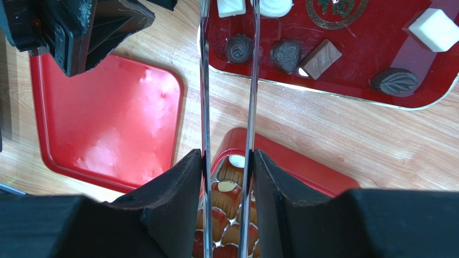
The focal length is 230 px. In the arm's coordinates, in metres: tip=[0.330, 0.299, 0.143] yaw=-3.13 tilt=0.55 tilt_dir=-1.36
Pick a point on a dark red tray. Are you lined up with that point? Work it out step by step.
Dark red tray: at (377, 46)
Spot straight below the gripper: (240, 106)
Gap right in the image ≈ 0.132 m
Gap up in the image ≈ 0.064 m
Image right, in the arm's axes = (cos(yaw), sin(yaw)) = (cos(-3.13), sin(-3.13)) = (-1.000, -0.012)
Image up, in the arm's axes = (-sin(yaw), cos(yaw)) = (0.012, -1.000)
Move = gap right * image right + gap up * image up = 0.132 * (-1.000, -0.012) + 0.064 * (0.012, -1.000) = (-0.131, -0.066) m
Target = tip + move = (0.330, 0.299) + (-0.131, -0.066) = (0.199, 0.233) m
Length of the move = sqrt((-0.131)^2 + (-0.066)^2) = 0.147 m
Lined up (within 0.02 m)? 0.147 >= 0.02, so no
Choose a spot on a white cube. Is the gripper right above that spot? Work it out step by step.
White cube: at (434, 28)
Spot straight below the gripper: (240, 106)
Gap right in the image ≈ 0.167 m
Gap up in the image ≈ 0.078 m
Image right, in the arm's axes = (cos(yaw), sin(yaw)) = (cos(-3.13), sin(-3.13)) = (-1.000, -0.012)
Image up, in the arm's axes = (-sin(yaw), cos(yaw)) = (0.012, -1.000)
Move = gap right * image right + gap up * image up = 0.167 * (-1.000, -0.012) + 0.078 * (0.012, -1.000) = (-0.166, -0.080) m
Target = tip + move = (0.330, 0.299) + (-0.166, -0.080) = (0.164, 0.219) m
Length of the move = sqrt((-0.166)^2 + (-0.080)^2) = 0.184 m
Lined up (within 0.02 m)? 0.184 >= 0.02, so no
